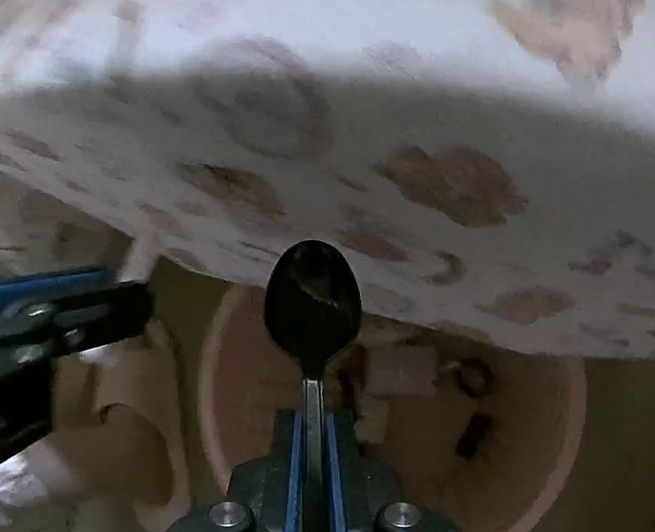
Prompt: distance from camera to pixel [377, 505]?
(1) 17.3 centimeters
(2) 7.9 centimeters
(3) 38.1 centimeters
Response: 2

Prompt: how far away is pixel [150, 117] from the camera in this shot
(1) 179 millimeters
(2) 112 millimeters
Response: 2

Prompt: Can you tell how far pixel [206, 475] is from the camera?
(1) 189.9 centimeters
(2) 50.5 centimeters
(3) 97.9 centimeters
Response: 2

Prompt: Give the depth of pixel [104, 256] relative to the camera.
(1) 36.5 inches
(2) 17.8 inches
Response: 2

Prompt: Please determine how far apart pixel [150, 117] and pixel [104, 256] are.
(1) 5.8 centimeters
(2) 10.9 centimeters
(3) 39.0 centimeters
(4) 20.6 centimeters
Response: 3

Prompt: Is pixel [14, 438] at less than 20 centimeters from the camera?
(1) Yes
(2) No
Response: 1

